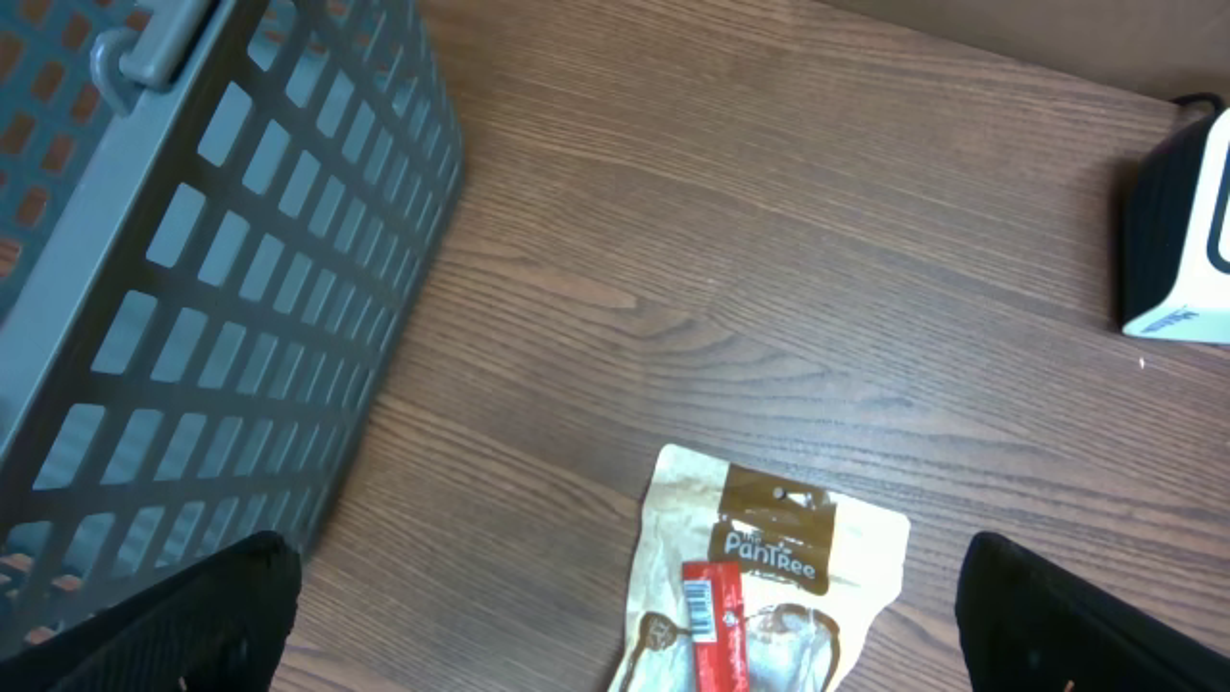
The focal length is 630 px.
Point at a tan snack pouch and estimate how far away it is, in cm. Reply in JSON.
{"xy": [762, 633], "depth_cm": 34.8}
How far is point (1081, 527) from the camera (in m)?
0.373
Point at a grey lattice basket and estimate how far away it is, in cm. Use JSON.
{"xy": [250, 214], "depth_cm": 21.8}
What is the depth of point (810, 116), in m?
0.434
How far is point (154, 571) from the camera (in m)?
0.241
